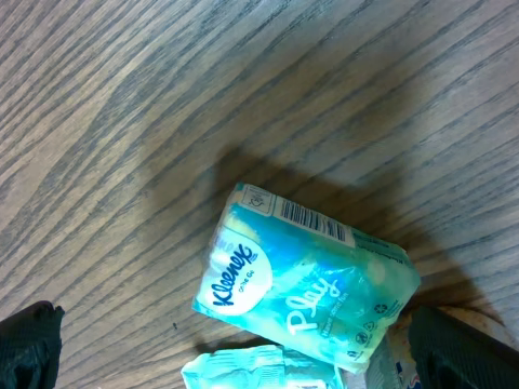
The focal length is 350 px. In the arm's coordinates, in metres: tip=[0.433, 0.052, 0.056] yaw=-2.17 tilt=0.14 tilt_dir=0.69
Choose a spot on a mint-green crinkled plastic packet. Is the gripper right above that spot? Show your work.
Mint-green crinkled plastic packet: at (307, 282)
Where the gripper would land: (256, 253)
Gap right in the picture: about 0.019 m
Gap up in the picture: about -0.010 m
Picture right, in the arm's axes = (cos(yaw), sin(yaw)) = (cos(-2.17), sin(-2.17)) = (-0.564, -0.826)
Picture up, in the arm's axes = (-sin(yaw), cos(yaw)) = (0.826, -0.564)
Move = gap right * picture right + gap up * picture up = 0.019 * (-0.564, -0.826) + (-0.010) * (0.826, -0.564) = (-0.019, -0.010) m
Target = tip + move = (0.433, 0.052) + (-0.019, -0.010) = (0.414, 0.042) m
Distance to move = sqrt((-0.019)^2 + (-0.010)^2) = 0.021 m
Lined up (within 0.02 m)? 0.021 >= 0.02, so no
